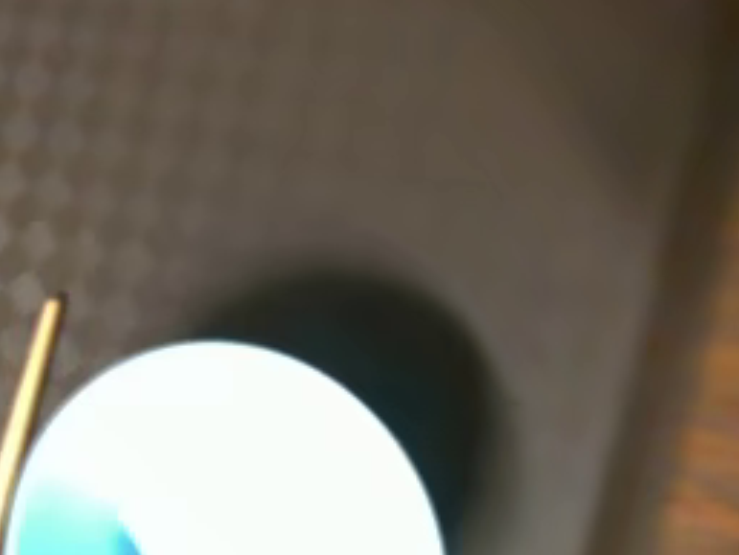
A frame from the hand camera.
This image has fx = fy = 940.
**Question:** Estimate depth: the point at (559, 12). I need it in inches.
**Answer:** 11.1 in

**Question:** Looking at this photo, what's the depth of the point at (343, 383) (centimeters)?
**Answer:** 28.0 cm

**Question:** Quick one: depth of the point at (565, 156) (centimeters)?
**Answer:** 27.6 cm

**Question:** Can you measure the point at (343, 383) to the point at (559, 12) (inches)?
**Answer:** 4.9 in

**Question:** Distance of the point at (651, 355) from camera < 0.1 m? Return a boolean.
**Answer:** false

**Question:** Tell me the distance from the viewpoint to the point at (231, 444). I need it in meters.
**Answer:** 0.269 m

